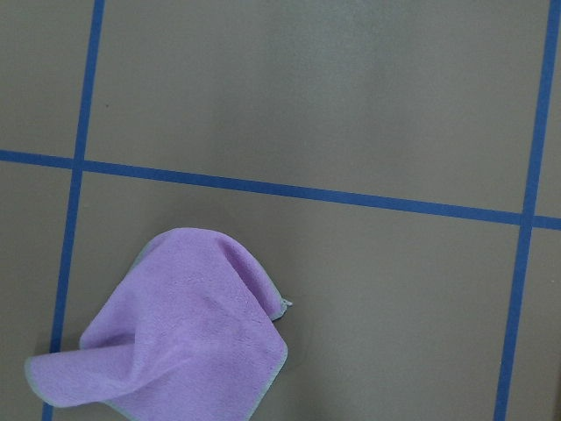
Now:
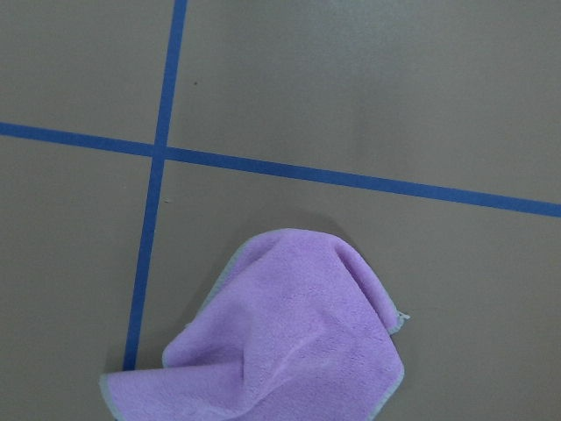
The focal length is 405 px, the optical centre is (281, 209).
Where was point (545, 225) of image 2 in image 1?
[409, 220]
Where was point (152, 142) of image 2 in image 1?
[71, 156]
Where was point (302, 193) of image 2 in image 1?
[198, 197]
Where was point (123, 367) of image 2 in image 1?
[49, 351]
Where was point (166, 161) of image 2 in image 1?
[83, 173]
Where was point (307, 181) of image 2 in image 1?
[202, 186]
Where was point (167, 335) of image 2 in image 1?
[87, 323]
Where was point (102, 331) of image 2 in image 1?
[32, 320]
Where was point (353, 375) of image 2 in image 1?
[243, 356]
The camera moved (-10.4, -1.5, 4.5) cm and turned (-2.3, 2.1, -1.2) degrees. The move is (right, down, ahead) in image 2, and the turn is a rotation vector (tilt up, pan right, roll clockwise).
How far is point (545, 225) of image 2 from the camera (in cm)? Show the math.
Match in image 1: (409, 220)
Lens distortion: small
With the camera's turn undone = (409, 220) rotated by (2.3, -2.1, 1.2) degrees = (393, 206)
Shift in x = 393 - 545 = -152 px
Pixels from centre = 393 - 281 = 112 px
Depth = (focal length × move right - pixels from centre × move ahead) / shift = (405 × (-10.4) - 112 × 4.5) / (-152) = (-4212 - 504) / (-152) = -4716 / (-152) = 31.0 cm
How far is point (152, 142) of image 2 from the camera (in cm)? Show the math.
Match in image 1: (71, 156)
Lens distortion: small
With the camera's turn undone = (71, 156) rotated by (2.3, -2.1, 1.2) degrees = (52, 133)
Shift in x = 52 - 152 = -100 px
Pixels from centre = 52 - 281 = -229 px
Depth = (focal length × move right - pixels from centre × move ahead) / shift = (405 × (-10.4) - (-229) × 4.5) / (-100) = (-4212 - (-1030.5)) / (-100) = -3181.5 / (-100) = 31.8 cm
